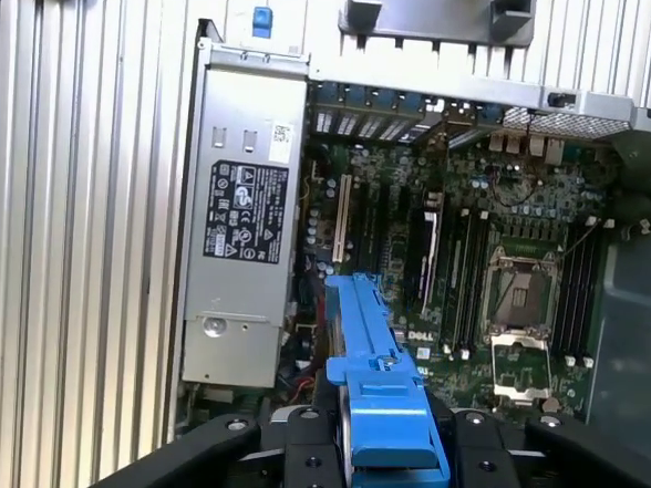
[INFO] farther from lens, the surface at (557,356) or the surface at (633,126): the surface at (557,356)
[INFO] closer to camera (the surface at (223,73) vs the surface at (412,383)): the surface at (412,383)
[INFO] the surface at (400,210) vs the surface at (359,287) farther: the surface at (400,210)
